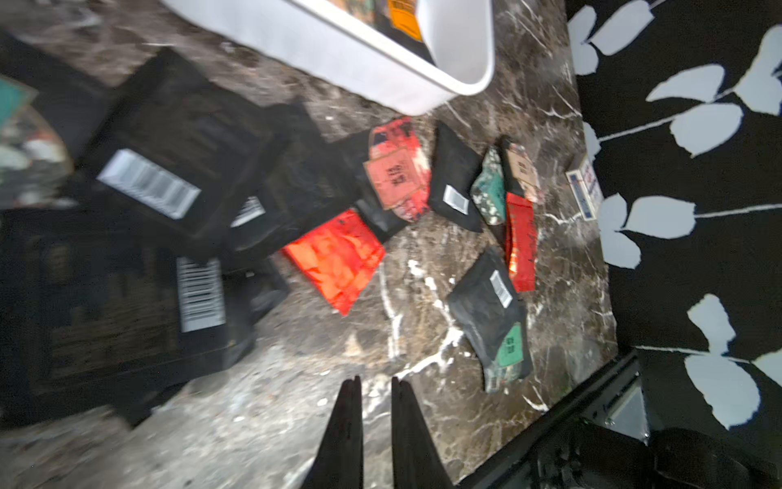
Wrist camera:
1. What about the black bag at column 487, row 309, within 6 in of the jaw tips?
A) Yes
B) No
B
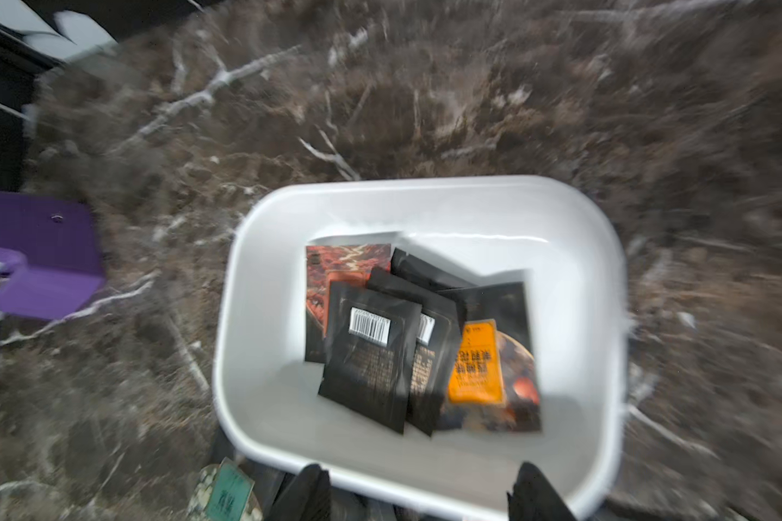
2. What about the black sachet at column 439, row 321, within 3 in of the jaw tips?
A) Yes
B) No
B
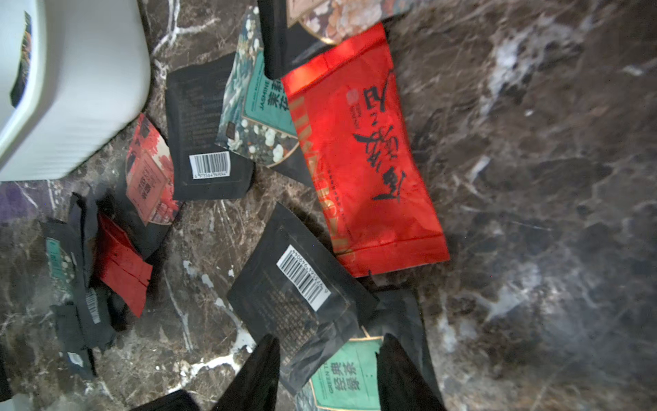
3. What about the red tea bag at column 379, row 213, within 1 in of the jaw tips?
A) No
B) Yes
A
